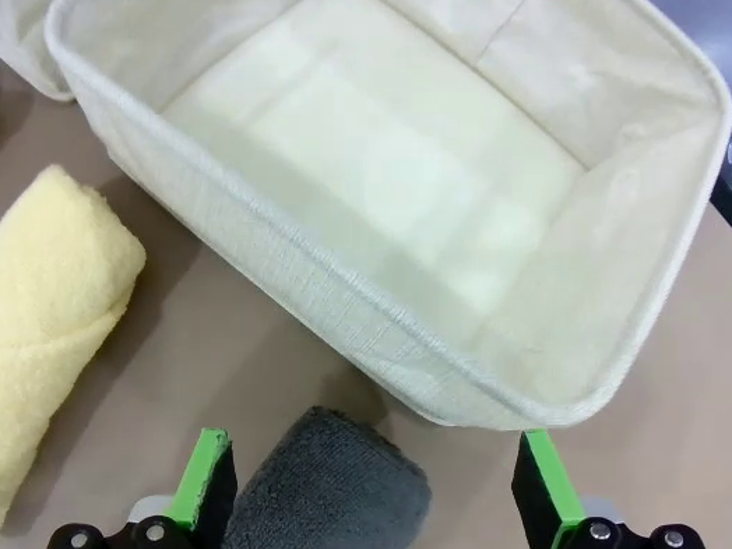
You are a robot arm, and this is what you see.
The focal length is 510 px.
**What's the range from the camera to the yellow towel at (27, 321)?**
19.1 centimetres

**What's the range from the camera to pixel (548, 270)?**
27.4 centimetres

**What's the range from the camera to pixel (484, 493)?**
27.7 centimetres

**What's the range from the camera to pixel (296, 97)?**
30.0 centimetres

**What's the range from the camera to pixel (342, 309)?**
19.0 centimetres

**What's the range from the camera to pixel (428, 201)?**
30.1 centimetres

